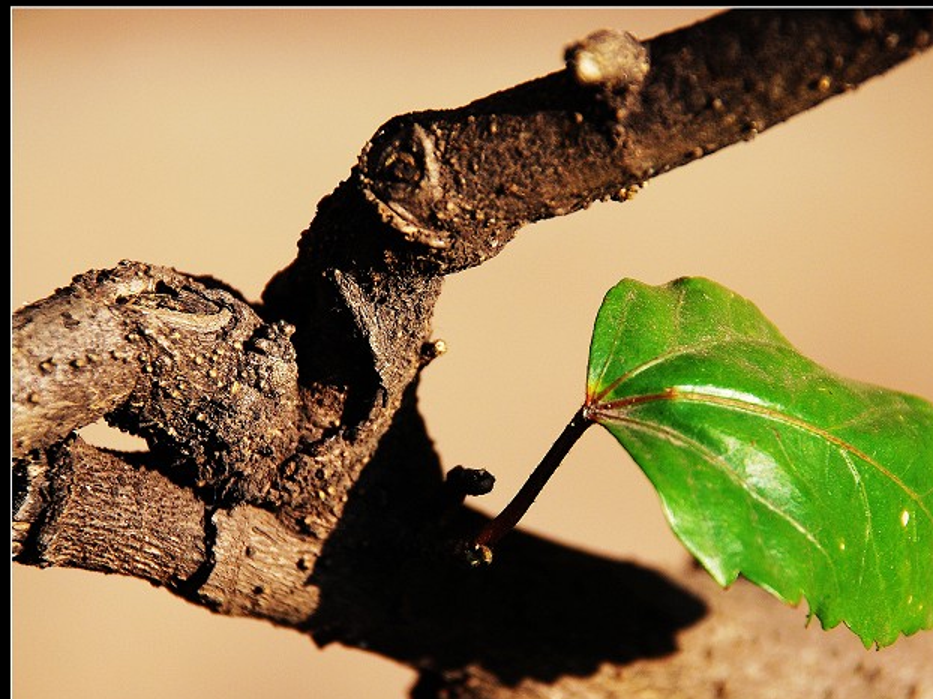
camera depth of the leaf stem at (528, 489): 161 mm
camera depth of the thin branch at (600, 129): 143 mm
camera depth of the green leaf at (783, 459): 158 mm
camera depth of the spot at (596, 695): 204 mm
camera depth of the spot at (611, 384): 162 mm
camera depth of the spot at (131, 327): 156 mm
